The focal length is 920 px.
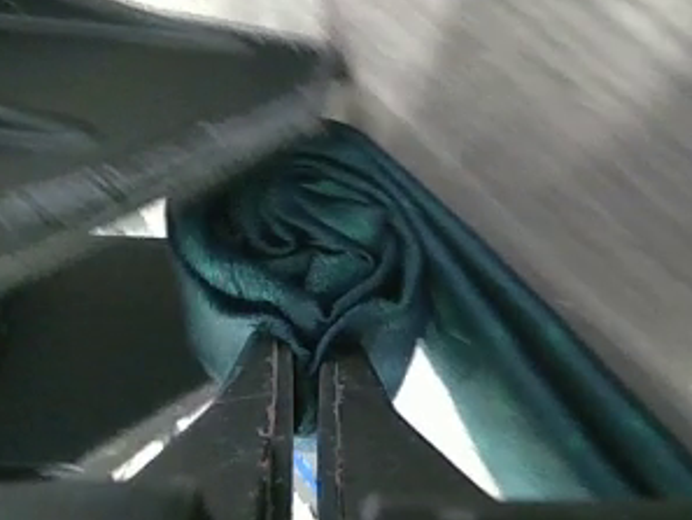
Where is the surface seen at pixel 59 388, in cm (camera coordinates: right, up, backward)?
(-5.4, -2.4, -17.2)

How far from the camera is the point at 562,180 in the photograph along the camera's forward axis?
105mm

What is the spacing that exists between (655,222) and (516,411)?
0.160 feet

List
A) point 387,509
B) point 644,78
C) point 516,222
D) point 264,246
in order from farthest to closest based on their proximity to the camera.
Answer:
1. point 264,246
2. point 516,222
3. point 644,78
4. point 387,509

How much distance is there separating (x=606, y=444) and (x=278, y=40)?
74 millimetres

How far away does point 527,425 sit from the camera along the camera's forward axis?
135 millimetres

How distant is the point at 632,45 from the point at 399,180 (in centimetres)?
5.7

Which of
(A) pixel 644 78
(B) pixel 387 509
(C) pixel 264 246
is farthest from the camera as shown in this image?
(C) pixel 264 246

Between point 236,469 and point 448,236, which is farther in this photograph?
point 448,236

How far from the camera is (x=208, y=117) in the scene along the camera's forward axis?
12.8 centimetres

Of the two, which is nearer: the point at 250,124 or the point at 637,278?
the point at 637,278

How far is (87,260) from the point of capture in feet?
0.612

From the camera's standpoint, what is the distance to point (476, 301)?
0.436ft

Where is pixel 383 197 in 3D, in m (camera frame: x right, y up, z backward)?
(0.006, 0.010, -0.140)

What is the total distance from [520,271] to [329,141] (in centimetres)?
3.8

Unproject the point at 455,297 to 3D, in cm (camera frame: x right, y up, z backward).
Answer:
(1.6, -0.5, -13.5)

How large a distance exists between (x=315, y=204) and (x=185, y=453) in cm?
5.9

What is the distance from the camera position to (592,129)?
3.75 inches

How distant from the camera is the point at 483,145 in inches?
4.54

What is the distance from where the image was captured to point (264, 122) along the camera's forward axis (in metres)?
0.129

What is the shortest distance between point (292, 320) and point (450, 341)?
0.026 m

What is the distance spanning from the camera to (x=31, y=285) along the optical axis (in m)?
0.184

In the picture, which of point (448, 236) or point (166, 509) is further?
point (448, 236)
